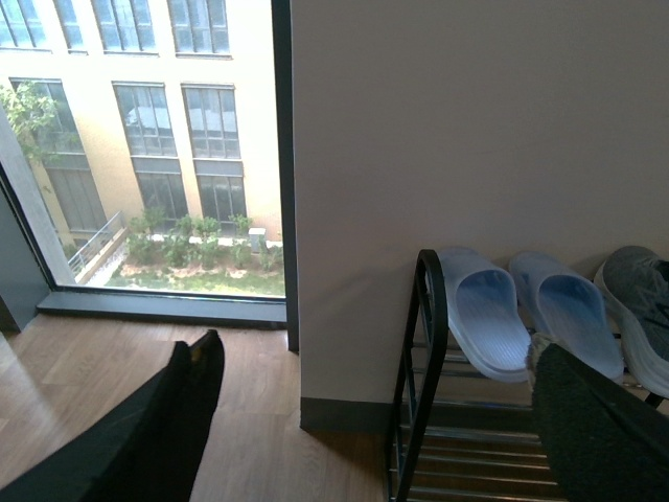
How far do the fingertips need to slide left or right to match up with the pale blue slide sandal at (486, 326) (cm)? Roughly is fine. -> Close to 16 cm to the right.
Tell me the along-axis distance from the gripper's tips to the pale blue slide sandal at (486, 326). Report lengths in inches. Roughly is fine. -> Still 11 in.
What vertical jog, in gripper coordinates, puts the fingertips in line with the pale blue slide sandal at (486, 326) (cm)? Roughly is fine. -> Move the gripper 23 cm down.
